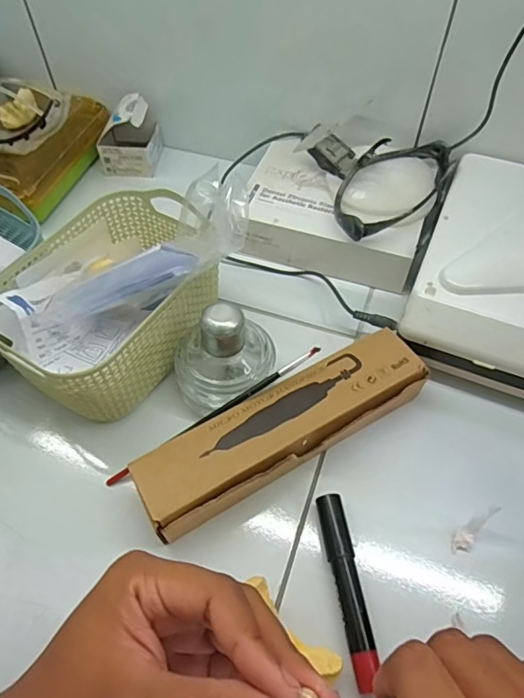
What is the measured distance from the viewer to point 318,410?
337 mm

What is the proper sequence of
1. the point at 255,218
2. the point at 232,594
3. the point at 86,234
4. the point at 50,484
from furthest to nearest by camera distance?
the point at 255,218 > the point at 86,234 > the point at 50,484 > the point at 232,594

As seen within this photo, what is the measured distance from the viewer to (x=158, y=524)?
29.6 centimetres

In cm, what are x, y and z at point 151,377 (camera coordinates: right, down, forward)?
(-8.2, 2.1, 36.7)

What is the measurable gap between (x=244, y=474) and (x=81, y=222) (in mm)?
235

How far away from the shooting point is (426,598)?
305 mm

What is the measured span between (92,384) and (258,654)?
7.67 inches

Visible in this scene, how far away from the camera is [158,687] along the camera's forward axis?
176mm

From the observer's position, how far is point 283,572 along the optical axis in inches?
12.49

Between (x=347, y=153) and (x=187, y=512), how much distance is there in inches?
13.40

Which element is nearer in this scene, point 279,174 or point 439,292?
point 439,292

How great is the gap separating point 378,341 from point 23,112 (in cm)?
41.4

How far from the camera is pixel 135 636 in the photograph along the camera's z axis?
0.194 m

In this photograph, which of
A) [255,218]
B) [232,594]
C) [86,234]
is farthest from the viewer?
[255,218]

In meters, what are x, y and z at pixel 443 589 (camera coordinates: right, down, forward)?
(0.113, 0.150, 0.309)

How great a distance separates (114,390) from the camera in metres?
0.334

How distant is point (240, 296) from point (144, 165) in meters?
0.194

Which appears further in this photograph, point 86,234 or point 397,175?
point 397,175

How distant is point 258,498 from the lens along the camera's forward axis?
0.347 metres

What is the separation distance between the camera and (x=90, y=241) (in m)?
0.405

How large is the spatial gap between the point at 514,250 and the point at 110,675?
36.7cm

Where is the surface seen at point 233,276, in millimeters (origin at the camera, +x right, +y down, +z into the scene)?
(-26, -66, 452)

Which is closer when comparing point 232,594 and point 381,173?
point 232,594
